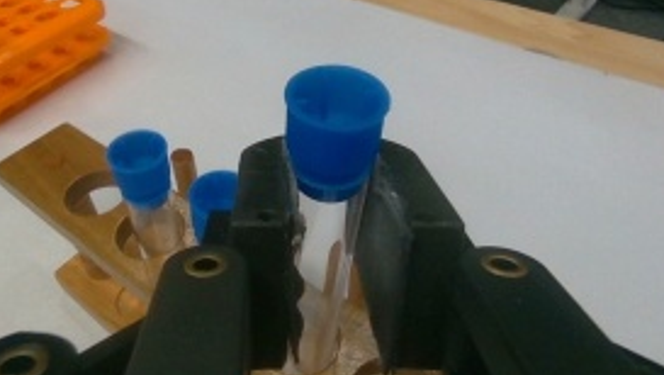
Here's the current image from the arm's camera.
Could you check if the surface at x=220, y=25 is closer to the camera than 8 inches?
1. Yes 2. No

2. No

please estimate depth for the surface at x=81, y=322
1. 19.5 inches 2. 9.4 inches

2. 9.4 inches

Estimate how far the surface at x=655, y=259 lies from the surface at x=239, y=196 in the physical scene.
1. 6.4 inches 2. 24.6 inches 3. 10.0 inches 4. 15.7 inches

3. 10.0 inches

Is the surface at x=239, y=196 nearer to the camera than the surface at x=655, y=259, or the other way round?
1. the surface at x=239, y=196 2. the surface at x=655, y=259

1. the surface at x=239, y=196

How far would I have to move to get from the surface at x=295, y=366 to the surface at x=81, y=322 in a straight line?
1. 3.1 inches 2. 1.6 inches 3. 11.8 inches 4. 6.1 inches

4. 6.1 inches

